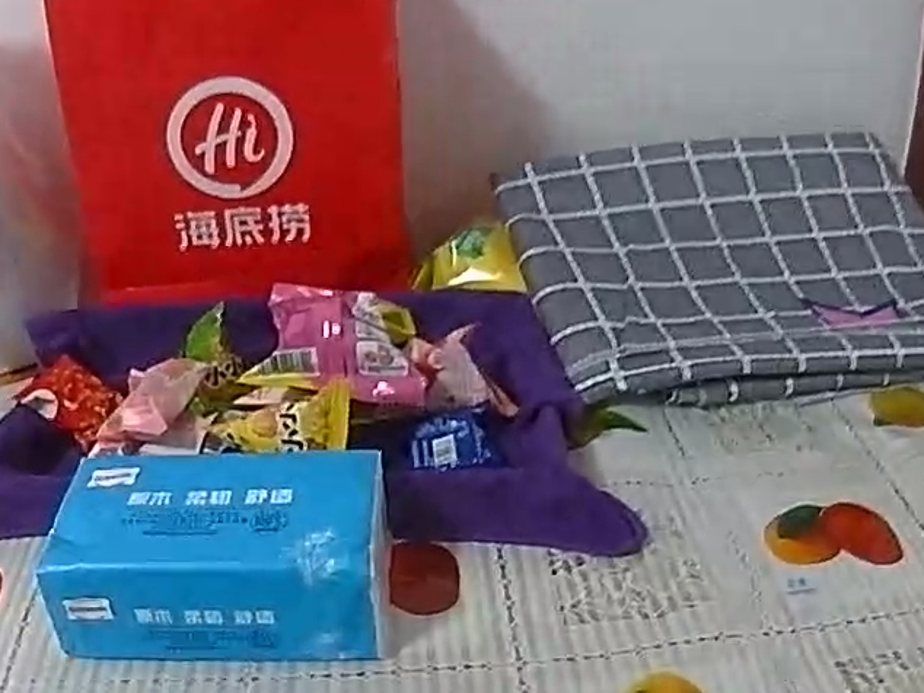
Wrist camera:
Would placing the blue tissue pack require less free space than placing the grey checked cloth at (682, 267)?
Yes
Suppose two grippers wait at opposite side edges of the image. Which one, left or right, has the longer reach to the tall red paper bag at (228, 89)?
Right
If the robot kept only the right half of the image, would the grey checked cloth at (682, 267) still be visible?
Yes
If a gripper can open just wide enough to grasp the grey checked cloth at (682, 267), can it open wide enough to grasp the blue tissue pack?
Yes
